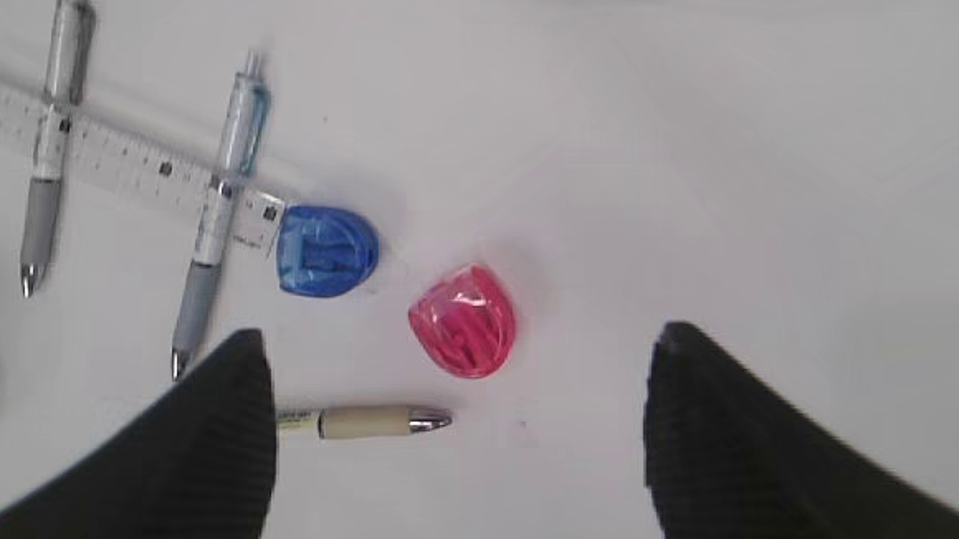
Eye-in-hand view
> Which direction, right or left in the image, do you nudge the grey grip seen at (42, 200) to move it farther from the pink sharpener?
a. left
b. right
a. left
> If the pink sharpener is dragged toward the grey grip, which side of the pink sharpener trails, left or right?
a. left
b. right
b. right
